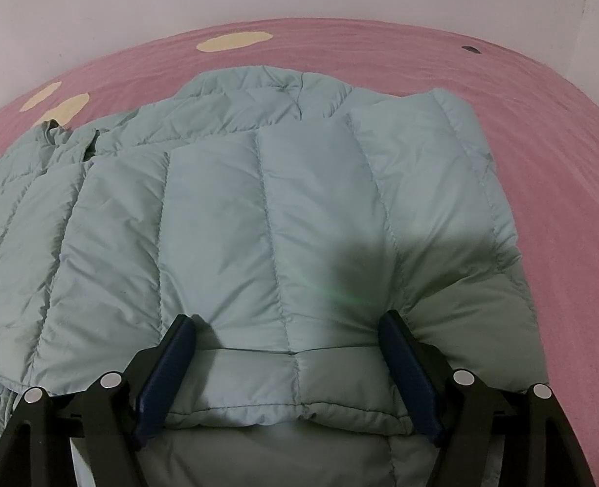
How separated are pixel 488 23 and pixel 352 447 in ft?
2.841

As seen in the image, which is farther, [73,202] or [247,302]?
[73,202]

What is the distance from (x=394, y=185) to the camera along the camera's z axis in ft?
0.444

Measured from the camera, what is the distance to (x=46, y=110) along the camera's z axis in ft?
1.038

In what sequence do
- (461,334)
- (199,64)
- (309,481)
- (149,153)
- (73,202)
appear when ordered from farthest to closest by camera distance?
(199,64), (149,153), (73,202), (461,334), (309,481)

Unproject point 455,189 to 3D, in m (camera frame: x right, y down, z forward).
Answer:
(0.071, -0.025, 0.123)

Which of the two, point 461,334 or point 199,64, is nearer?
point 461,334

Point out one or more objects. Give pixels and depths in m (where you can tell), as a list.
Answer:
- pink bed sheet (577, 188)
- pale teal quilted puffer jacket (235, 218): 0.129 m

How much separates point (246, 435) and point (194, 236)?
8.3 cm

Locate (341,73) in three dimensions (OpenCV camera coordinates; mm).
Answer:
(45, -177, 276)

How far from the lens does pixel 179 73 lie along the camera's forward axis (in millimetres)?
304

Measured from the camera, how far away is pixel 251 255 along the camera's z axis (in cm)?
11.9

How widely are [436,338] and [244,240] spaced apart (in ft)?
0.276

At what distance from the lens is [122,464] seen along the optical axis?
0.126ft

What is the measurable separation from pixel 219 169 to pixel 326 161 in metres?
0.055

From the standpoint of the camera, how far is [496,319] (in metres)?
0.093

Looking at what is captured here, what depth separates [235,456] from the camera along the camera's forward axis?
0.076m

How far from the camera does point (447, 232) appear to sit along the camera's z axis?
0.116 metres
